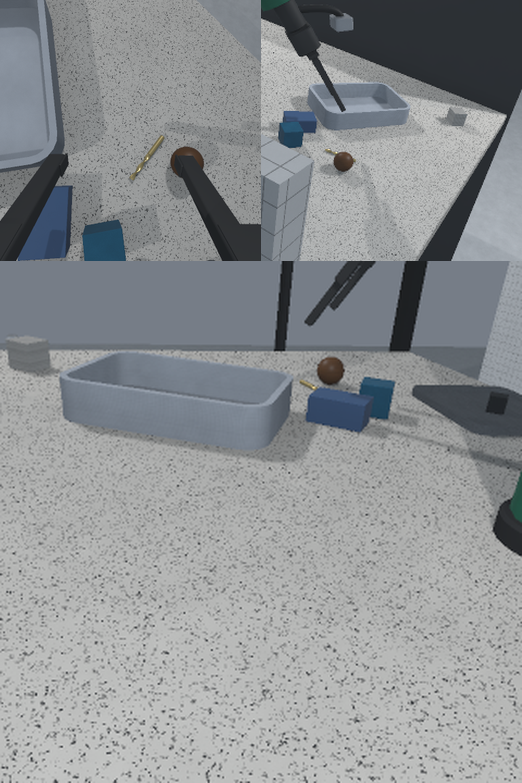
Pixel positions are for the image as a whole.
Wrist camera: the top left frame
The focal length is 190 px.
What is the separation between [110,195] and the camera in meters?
0.239

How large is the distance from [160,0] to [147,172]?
275mm

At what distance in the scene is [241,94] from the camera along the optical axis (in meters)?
0.300

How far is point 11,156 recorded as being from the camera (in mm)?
229

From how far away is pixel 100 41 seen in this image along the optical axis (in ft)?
0.932

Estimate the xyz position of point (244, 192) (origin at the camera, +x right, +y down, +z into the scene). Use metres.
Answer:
(0.155, 0.084, 0.267)

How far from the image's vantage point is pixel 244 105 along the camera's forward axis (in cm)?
29.7

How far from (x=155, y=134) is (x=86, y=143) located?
0.093 m

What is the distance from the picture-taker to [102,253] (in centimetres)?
18.9

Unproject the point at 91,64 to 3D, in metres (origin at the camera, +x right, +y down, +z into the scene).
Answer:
(-0.055, -0.093, 0.274)

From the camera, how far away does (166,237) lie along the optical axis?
0.239 metres

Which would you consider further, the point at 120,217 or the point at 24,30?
the point at 24,30

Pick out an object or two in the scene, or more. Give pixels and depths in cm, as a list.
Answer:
- tray [3, 87]: 24.5 cm
- block [104, 242]: 19.1 cm

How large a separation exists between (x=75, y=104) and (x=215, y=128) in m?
0.199

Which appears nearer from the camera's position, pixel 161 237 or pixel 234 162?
pixel 161 237

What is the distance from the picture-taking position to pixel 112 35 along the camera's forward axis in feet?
0.948

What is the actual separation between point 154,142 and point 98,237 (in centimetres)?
13.1
